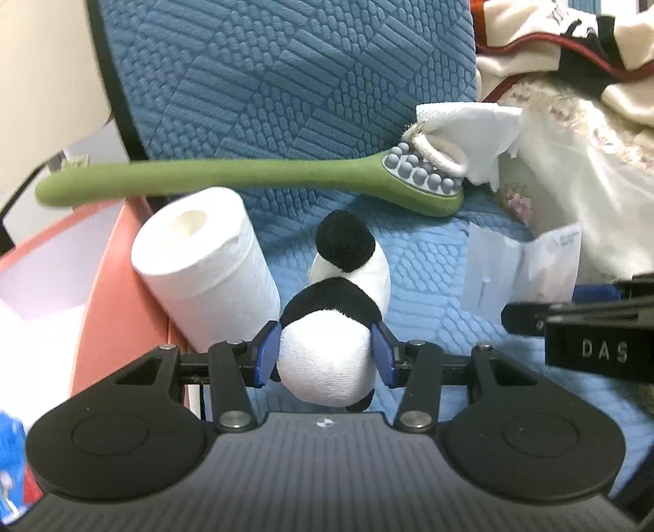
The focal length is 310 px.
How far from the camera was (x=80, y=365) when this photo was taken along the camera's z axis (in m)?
0.10

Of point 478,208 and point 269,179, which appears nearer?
point 269,179

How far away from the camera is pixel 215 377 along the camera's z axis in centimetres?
7.8

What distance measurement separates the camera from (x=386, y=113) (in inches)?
11.62

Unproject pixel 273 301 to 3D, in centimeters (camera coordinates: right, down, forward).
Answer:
(-4.4, 3.7, 24.9)

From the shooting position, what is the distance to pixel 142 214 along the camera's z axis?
0.754 feet

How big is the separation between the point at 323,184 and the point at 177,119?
0.15 metres

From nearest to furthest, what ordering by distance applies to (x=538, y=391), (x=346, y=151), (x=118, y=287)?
(x=538, y=391) < (x=118, y=287) < (x=346, y=151)

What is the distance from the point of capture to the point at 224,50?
20.5cm

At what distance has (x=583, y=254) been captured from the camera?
20.2 centimetres

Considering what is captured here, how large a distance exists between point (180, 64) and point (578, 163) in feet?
1.18

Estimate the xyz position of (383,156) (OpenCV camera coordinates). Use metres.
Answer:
(0.057, -0.102, 0.297)

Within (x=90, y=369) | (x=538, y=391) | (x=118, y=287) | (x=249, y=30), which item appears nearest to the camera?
(x=538, y=391)

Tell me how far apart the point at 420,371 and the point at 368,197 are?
0.28 metres

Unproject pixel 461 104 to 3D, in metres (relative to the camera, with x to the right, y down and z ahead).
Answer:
(0.136, -0.154, 0.262)

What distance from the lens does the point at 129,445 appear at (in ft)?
0.14

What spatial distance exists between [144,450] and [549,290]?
19.0cm

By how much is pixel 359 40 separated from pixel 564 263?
248 millimetres

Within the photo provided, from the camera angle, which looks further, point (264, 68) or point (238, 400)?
point (264, 68)

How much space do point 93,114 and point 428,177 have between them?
0.35m

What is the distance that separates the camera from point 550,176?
0.23 m

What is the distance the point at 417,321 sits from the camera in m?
0.24

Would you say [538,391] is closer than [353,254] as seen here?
Yes
